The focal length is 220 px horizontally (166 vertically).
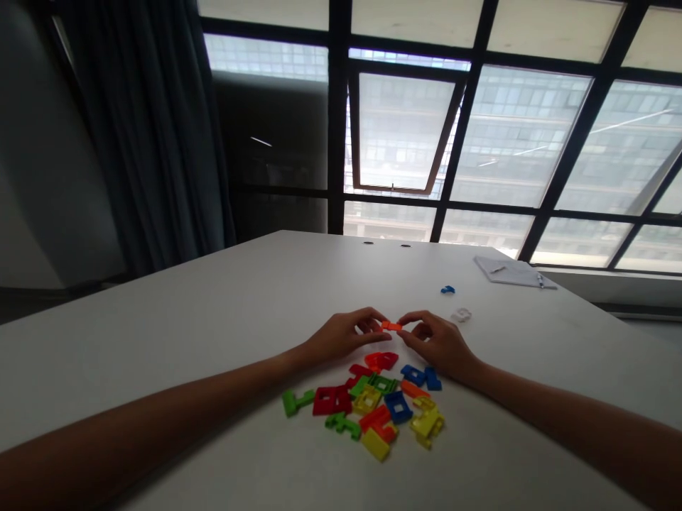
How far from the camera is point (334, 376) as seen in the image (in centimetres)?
32.0

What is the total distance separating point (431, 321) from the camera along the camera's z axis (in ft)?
1.04

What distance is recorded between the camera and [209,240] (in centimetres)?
187.6

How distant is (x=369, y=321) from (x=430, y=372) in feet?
0.45

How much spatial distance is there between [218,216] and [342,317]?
1.81m

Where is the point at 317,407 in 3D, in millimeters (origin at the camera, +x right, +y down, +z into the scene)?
(-24, 244, 281)

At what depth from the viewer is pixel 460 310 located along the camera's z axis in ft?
1.52

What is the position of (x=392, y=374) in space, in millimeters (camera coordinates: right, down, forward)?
(77, 229, 313)

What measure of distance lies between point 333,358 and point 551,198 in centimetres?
198.8

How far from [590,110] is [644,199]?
1.08m

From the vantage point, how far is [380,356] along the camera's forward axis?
1.147 ft

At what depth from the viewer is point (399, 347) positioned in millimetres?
379

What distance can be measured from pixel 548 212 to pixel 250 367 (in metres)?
2.01

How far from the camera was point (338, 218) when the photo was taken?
5.673 ft

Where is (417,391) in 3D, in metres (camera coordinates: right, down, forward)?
(0.103, 0.242, 0.282)

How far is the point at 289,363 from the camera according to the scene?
0.32m

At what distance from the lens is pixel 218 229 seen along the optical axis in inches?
75.42
